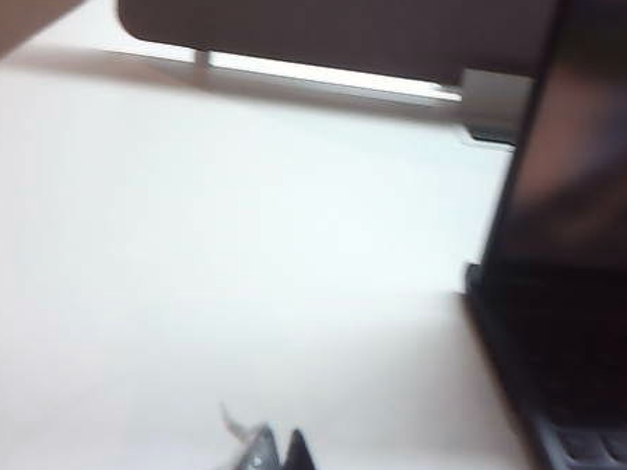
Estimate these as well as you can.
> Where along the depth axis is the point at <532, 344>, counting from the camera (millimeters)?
358 mm
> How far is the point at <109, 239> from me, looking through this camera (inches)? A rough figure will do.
17 in
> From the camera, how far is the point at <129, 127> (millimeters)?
591 mm
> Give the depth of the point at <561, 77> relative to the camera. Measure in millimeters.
341 mm
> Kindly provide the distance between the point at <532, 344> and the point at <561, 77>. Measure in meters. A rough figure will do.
0.15 m
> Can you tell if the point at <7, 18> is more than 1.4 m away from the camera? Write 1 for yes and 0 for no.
1
